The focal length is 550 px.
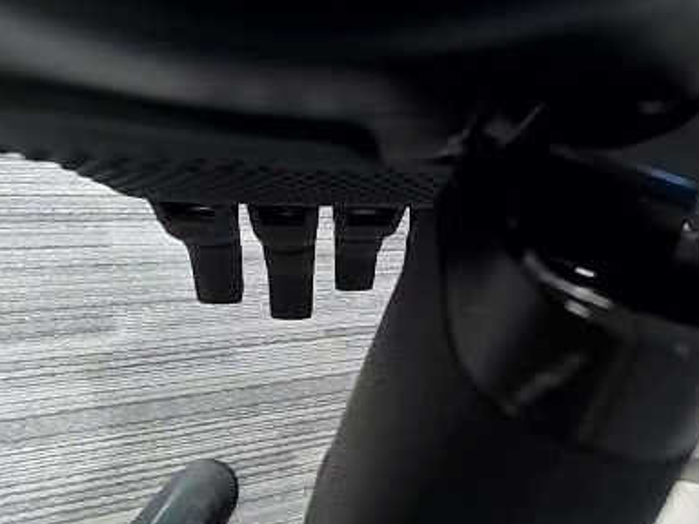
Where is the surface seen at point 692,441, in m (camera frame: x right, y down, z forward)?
(0.038, 0.020, 0.059)

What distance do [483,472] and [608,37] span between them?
0.158 ft

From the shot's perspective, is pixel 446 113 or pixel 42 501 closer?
pixel 446 113

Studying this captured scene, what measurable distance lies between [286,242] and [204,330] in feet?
1.646

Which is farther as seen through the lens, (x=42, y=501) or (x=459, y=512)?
(x=42, y=501)

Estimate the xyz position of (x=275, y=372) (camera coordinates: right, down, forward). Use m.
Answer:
(-0.082, 0.123, 0.618)

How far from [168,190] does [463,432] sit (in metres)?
0.055

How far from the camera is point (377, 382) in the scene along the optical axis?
0.076 meters

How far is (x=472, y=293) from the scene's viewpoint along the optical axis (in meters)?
0.059

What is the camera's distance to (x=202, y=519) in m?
0.515

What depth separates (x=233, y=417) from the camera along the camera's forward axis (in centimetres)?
59.6

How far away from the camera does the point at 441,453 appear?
65mm

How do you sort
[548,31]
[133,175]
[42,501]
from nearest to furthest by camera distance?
[548,31] → [133,175] → [42,501]

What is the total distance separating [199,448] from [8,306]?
247 mm

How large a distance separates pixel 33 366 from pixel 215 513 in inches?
9.44

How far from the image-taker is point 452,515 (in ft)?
0.218

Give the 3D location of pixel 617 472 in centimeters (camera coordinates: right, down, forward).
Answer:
(2.9, 2.3, 5.9)

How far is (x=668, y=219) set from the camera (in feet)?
0.203

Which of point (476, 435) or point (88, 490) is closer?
point (476, 435)

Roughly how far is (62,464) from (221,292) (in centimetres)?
49.4

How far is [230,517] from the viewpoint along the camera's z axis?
0.566 meters

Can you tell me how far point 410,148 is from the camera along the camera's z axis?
0.065m

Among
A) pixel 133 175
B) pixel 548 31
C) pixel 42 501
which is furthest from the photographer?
pixel 42 501
